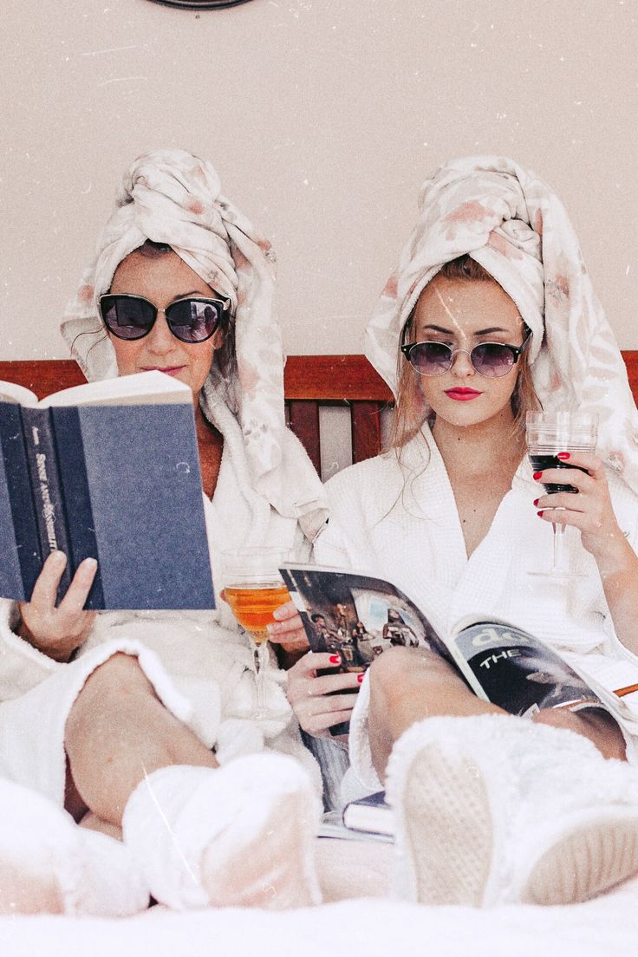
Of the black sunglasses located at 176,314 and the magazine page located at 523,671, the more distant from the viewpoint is the black sunglasses.
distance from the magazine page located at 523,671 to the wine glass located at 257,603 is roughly 32 centimetres
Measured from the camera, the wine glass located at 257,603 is 163 centimetres away.
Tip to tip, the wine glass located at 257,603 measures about 18 centimetres.
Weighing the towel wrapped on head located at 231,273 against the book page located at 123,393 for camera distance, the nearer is the book page.
